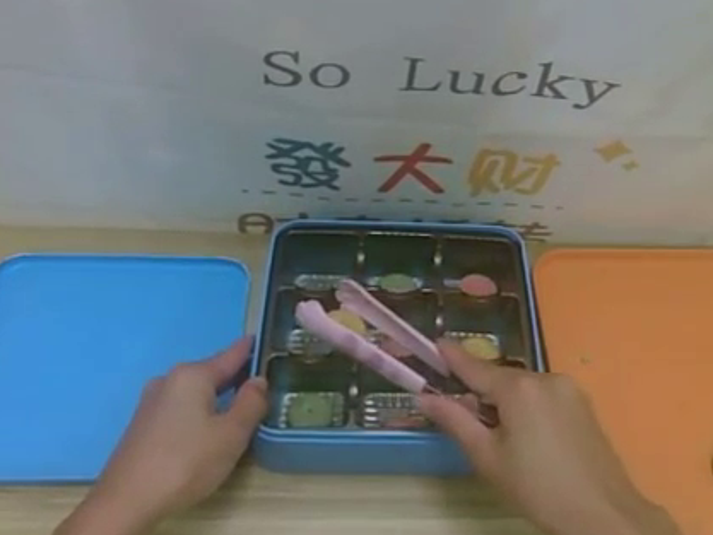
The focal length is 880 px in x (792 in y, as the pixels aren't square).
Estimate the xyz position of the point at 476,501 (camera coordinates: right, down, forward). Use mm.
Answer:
(77, 162, 575)

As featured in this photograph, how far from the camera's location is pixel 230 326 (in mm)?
649

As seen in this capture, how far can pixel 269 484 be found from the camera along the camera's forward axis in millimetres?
576

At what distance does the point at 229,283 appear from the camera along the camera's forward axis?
67.0cm

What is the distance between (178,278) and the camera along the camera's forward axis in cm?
66.3

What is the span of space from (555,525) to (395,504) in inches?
5.61

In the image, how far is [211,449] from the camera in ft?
1.635

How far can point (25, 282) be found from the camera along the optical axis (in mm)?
656

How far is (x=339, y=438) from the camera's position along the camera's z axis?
54.9 cm

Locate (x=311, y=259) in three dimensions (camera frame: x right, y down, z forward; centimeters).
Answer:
(-3.3, -0.8, 68.5)

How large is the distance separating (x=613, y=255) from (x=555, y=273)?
5.3 centimetres

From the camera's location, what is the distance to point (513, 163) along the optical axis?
59.9 cm

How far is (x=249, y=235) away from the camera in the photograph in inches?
27.47

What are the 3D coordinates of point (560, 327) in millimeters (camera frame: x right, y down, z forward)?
(155, 50, 666)
